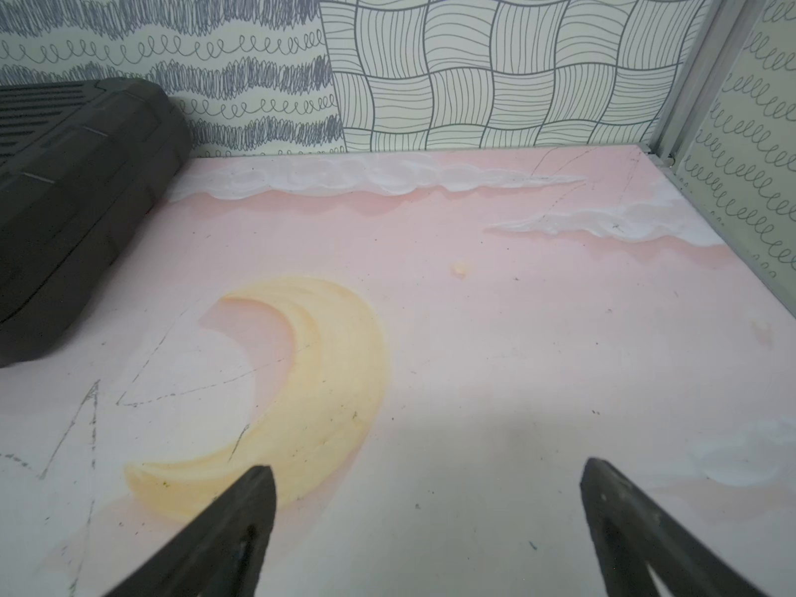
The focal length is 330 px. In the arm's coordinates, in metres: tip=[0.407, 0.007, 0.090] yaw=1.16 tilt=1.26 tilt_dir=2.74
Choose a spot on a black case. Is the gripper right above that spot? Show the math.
Black case: pixel (69, 156)
Going straight down, the gripper lands at: (428, 545)
Offset right in the image ~ -0.251 m
Offset up in the image ~ 0.193 m
Image right, in the arm's axes = (cos(yaw), sin(yaw)) = (cos(1.16), sin(1.16)) = (0.399, 0.917)
Image up, in the arm's axes = (-sin(yaw), cos(yaw)) = (-0.917, 0.399)
Move = offset right * image right + offset up * image up = -0.251 * (0.399, 0.917) + 0.193 * (-0.917, 0.399) = (-0.277, -0.153) m
Target = tip + move = (0.407, 0.007) + (-0.277, -0.153) = (0.130, -0.146) m
Distance to move = sqrt((-0.277)**2 + (-0.153)**2) = 0.316 m
Lined up (within 0.02 m)? 0.316 >= 0.02, so no
